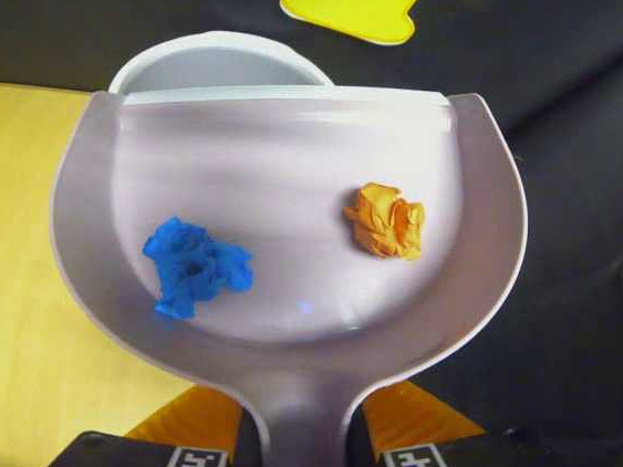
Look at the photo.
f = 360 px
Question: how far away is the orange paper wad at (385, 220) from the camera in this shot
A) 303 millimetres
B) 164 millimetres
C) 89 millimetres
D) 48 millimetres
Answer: B)

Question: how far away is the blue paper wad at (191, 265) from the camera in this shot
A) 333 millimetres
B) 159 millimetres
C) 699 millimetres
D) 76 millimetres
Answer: B)

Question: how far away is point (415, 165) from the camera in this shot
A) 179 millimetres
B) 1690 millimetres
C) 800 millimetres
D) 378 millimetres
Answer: A)

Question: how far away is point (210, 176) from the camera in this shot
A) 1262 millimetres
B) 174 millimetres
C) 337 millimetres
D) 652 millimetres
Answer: B)

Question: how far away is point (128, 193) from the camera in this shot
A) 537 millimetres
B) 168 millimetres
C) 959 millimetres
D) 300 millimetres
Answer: B)

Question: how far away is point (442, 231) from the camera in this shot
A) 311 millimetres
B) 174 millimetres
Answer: B)

